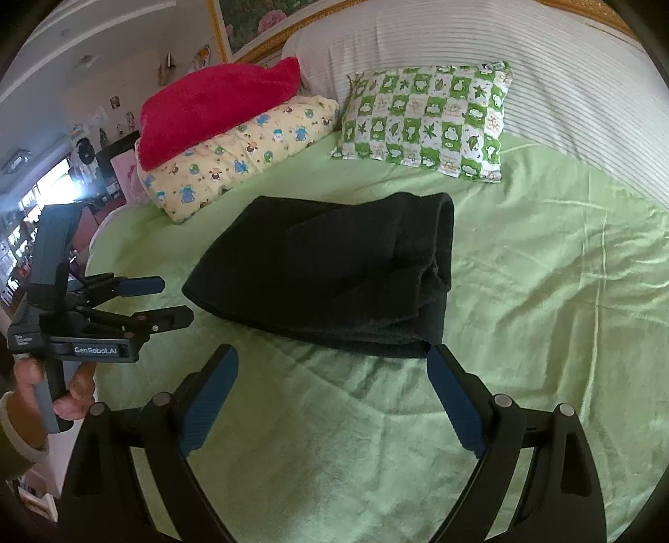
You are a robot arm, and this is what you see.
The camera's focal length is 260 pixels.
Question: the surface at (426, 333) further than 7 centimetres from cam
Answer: Yes

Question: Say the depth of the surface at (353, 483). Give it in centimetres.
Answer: 12.4

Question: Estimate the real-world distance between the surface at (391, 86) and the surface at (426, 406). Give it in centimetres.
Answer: 51.0

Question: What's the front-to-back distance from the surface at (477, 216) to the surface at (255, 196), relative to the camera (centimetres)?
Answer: 17.4

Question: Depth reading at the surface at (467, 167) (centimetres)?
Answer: 34.1

